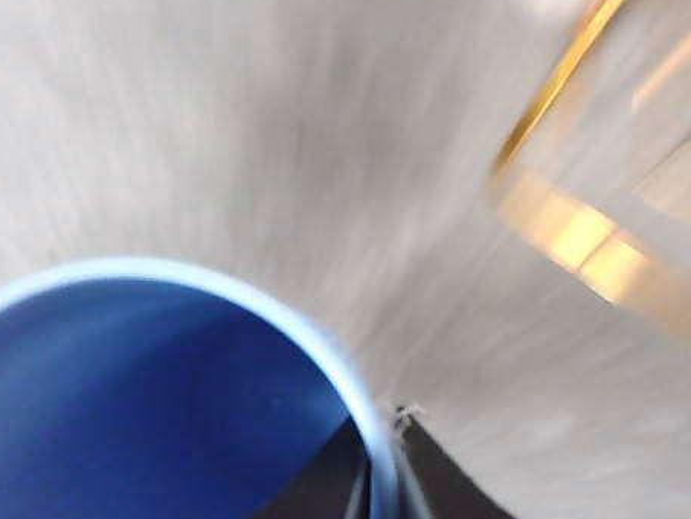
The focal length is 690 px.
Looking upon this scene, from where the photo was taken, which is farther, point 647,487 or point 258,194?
point 258,194

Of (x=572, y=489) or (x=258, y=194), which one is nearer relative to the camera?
(x=572, y=489)

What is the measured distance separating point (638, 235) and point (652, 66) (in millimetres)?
64

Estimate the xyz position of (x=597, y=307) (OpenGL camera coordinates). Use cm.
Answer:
(9.2, -1.8, -24.7)

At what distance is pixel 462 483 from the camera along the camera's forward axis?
0.324ft

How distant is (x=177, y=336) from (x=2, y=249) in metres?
0.18

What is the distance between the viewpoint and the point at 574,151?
0.26m

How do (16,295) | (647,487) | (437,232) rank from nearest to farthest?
(16,295) < (647,487) < (437,232)

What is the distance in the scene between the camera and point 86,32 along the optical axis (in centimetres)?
33.1

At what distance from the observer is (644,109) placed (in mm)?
253

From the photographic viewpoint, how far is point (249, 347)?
0.21 meters

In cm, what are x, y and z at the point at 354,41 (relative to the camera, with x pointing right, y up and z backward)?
(0.4, 9.0, -29.1)

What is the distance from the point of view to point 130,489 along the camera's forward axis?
172mm

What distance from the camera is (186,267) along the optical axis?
12.8 cm

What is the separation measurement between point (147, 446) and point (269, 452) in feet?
0.13

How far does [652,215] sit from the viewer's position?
246 mm

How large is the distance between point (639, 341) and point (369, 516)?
0.16 metres

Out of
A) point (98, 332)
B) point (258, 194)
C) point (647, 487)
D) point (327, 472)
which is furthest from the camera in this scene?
point (258, 194)

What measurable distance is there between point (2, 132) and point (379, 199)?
187 mm

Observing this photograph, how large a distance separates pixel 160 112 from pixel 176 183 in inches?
1.33

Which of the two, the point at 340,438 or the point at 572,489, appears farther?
the point at 572,489

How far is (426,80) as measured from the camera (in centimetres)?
28.0

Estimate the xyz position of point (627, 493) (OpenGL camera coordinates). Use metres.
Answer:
(0.099, -0.082, -0.234)
